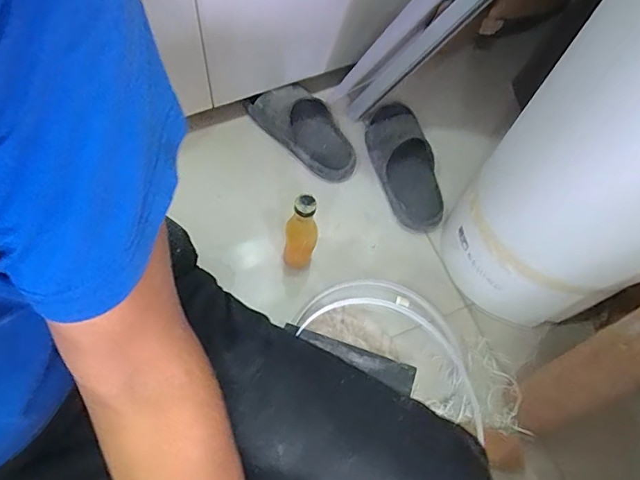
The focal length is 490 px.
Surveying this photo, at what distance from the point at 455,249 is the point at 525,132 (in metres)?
0.230

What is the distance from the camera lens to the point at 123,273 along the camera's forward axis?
0.232 m

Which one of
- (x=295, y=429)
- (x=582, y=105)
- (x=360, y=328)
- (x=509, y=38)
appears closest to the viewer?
(x=295, y=429)

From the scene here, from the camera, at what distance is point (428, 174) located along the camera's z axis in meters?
0.910

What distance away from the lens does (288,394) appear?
1.211 ft

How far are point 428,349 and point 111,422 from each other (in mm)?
599

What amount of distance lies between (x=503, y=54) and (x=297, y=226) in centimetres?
70.7

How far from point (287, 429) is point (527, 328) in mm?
613

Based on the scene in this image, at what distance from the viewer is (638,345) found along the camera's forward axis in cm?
65.2

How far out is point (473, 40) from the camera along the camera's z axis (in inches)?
42.94

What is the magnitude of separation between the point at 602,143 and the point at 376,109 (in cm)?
47.5

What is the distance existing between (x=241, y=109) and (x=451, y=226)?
457 mm

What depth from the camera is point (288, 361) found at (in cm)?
39.1

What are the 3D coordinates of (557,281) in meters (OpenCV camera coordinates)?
(0.319, 0.057, 0.693)

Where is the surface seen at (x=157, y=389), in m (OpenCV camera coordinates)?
(-0.102, 0.094, 0.301)

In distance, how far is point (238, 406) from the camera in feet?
1.209

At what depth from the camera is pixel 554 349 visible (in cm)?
80.5

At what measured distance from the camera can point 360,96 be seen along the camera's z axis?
992mm

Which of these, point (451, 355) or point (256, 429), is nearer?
point (256, 429)

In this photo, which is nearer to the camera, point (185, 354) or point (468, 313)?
point (185, 354)

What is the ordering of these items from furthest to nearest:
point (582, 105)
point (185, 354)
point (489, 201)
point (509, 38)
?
point (509, 38), point (489, 201), point (582, 105), point (185, 354)

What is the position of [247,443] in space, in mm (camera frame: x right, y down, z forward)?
(-55, 153, 366)

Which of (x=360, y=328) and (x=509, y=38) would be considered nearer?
(x=360, y=328)
